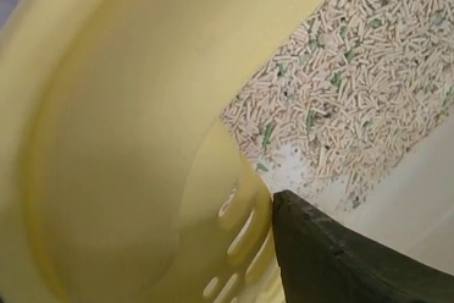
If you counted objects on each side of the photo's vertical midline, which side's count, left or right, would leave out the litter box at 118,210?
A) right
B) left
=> A
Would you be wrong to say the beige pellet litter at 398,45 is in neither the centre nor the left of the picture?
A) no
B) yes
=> A
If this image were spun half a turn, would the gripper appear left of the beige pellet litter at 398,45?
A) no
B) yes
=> A
